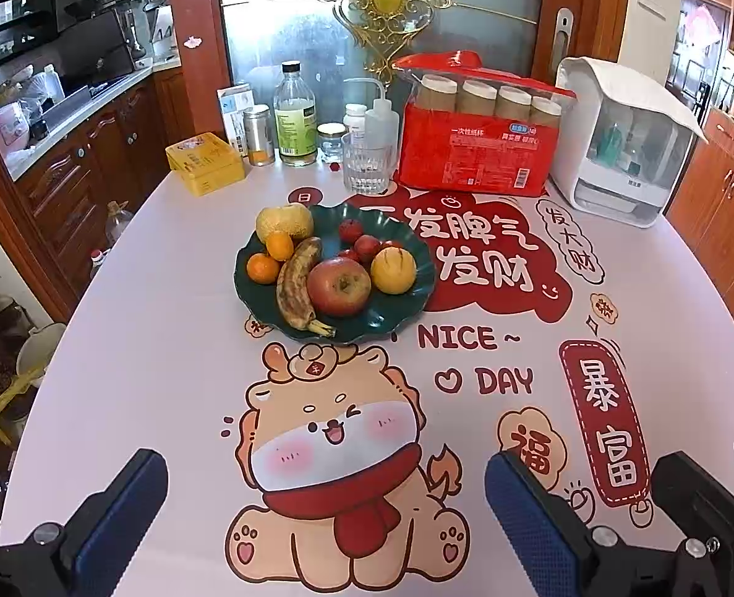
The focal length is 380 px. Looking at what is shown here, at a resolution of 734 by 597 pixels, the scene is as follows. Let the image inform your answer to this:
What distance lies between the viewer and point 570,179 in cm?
62.2

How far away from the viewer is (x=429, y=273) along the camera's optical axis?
1.495 ft

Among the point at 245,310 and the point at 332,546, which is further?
the point at 245,310

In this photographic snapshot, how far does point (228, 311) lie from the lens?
1.410ft

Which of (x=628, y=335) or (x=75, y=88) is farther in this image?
(x=75, y=88)

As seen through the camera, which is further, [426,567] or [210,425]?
[210,425]

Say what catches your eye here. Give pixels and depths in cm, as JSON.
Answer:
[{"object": "round yellow fruit", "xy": [394, 270], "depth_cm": 42.0}, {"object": "small oranges", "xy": [263, 268], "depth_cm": 43.1}, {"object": "table", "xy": [139, 372], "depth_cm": 36.3}, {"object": "speckled banana", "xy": [298, 290], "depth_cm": 40.6}, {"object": "green plate", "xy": [256, 304], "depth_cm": 40.8}]

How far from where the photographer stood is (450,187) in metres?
0.63

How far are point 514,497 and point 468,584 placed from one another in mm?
244

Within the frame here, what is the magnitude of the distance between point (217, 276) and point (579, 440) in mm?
478

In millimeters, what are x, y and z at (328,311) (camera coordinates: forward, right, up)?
(394, -40, -13)

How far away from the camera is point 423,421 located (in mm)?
350

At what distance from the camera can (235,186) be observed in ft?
2.06

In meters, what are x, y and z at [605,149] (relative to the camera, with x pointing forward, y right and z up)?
(0.574, 0.451, 0.290)

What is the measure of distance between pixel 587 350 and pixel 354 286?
305 mm

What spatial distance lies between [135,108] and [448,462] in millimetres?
2089

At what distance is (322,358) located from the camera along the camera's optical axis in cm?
39.3

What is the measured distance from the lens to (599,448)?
0.33m
